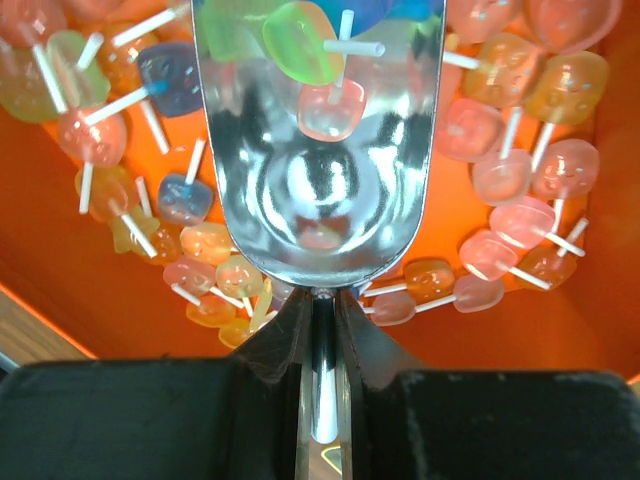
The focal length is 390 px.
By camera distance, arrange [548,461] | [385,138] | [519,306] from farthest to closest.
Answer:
1. [519,306]
2. [385,138]
3. [548,461]

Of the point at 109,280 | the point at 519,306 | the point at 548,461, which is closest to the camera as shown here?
the point at 548,461

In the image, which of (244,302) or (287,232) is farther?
(244,302)

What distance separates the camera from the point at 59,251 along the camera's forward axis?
133 millimetres

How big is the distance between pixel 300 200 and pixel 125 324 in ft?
0.310

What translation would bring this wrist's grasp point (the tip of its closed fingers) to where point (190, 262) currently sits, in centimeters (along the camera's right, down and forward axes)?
(-5.9, -1.1, 2.3)

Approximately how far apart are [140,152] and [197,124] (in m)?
0.026

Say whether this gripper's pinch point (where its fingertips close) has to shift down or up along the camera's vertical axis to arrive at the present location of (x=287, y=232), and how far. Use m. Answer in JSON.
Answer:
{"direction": "up", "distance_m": 0.022}

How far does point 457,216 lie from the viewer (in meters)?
0.155

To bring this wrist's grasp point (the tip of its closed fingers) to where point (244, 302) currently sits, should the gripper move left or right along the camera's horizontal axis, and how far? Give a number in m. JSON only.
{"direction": "left", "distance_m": 0.039}

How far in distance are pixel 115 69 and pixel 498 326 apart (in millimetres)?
182

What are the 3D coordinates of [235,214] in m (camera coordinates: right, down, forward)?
(-0.027, -0.009, 0.117)

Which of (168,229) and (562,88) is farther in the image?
(168,229)

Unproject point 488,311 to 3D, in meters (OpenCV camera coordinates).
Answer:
(0.075, 0.031, 0.184)

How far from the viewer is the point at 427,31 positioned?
0.096m

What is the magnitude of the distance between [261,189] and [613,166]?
0.116 metres

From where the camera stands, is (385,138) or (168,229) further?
(168,229)

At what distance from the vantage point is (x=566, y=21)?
0.109m

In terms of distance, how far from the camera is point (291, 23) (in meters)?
0.096

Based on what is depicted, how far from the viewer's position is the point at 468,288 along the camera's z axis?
179 mm

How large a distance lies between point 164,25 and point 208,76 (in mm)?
32

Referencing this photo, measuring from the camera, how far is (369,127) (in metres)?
0.108

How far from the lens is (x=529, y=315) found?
0.581 ft

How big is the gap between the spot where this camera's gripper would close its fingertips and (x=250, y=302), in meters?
0.056

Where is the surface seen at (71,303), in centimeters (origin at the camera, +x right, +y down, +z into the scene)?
(-8.8, 2.0, 13.3)

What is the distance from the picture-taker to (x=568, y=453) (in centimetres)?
3.0

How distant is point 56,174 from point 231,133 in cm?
7.9
